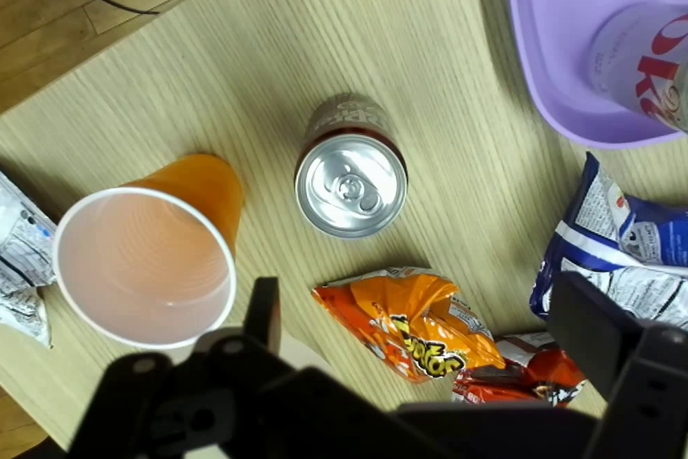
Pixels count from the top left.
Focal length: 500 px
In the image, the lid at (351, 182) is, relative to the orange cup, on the right.
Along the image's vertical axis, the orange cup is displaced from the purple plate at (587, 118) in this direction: down.
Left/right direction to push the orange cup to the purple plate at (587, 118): right.
